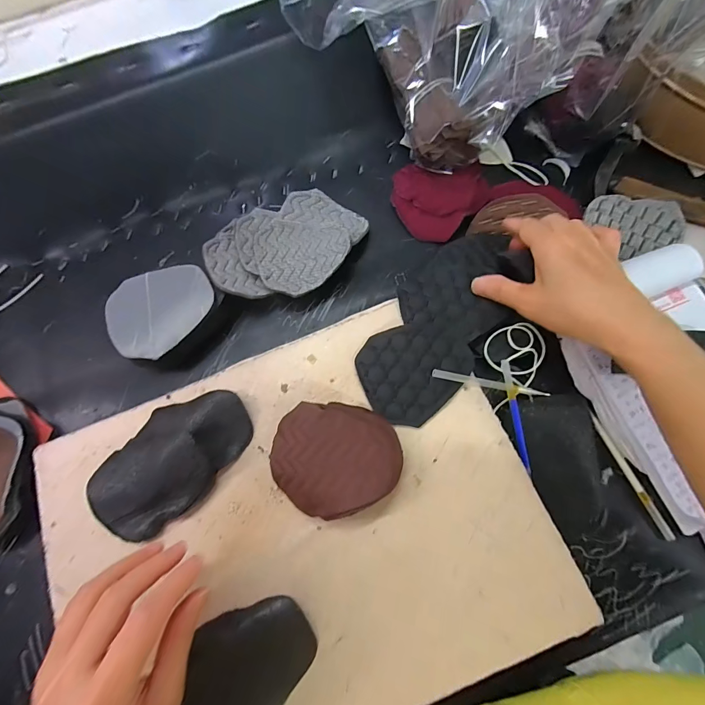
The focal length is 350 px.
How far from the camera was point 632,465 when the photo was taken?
1.010ft

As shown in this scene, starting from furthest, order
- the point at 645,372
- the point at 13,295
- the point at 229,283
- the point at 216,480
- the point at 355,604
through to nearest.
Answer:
1. the point at 13,295
2. the point at 229,283
3. the point at 216,480
4. the point at 355,604
5. the point at 645,372

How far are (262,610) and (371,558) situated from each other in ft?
0.294

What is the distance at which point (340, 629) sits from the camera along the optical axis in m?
0.265

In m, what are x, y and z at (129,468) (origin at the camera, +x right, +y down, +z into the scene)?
(-0.182, 0.095, 0.286)

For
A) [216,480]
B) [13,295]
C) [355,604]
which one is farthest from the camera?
[13,295]

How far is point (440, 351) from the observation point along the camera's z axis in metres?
0.315

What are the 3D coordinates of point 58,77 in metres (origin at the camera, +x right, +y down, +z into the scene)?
(-0.341, -0.319, 0.406)

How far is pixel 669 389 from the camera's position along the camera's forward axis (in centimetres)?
22.1

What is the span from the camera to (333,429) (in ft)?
0.912

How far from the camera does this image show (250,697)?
0.254 m

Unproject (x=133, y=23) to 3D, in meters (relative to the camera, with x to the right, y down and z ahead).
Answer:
(-0.272, -0.408, 0.434)

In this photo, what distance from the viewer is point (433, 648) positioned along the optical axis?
256mm

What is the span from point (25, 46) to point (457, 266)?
22.72 inches

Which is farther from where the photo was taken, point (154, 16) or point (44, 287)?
point (154, 16)

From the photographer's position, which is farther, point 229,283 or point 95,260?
point 95,260

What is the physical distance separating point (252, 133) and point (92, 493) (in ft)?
1.344

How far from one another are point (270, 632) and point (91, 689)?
117 millimetres

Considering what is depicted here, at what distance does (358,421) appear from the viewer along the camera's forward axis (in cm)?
28.1

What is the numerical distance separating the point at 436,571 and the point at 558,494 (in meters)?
0.125

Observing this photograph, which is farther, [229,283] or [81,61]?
[81,61]

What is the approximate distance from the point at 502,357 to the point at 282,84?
0.397 meters

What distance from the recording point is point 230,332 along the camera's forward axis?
37.3 cm
